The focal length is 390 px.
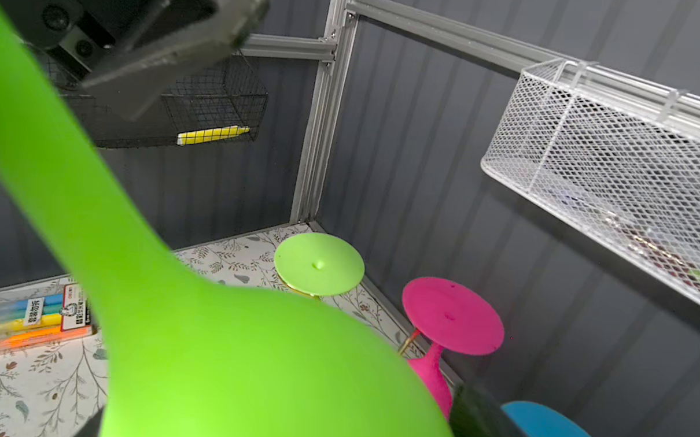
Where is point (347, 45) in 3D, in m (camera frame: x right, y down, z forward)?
(-0.009, -0.327, 0.762)

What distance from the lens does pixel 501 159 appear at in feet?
1.43

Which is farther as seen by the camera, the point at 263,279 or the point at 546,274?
the point at 263,279

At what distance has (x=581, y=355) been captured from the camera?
55.1 cm

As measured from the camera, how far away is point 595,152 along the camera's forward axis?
376 mm

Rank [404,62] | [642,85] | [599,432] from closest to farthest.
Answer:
[642,85] < [599,432] < [404,62]

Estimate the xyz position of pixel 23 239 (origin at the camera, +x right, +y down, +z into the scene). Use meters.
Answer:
(-0.549, 0.033, 0.596)

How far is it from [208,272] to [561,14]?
655mm

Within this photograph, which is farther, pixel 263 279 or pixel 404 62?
pixel 263 279

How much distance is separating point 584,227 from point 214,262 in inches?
23.56

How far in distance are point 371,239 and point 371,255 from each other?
3.3 centimetres

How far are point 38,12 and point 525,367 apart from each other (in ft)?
2.19

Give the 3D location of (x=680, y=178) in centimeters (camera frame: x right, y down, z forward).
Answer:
(26.7, -3.3, 35.3)

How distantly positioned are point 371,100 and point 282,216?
36.0 cm

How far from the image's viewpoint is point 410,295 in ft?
1.07

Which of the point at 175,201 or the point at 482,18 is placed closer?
the point at 482,18

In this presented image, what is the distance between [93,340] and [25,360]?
0.08m

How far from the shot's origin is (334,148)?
2.856ft

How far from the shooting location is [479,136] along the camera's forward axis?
1.957ft

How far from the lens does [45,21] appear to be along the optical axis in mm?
109

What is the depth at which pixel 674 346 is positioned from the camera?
473 mm

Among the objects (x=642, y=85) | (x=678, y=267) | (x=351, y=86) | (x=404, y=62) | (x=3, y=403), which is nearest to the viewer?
(x=678, y=267)

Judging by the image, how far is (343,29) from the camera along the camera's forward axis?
744mm
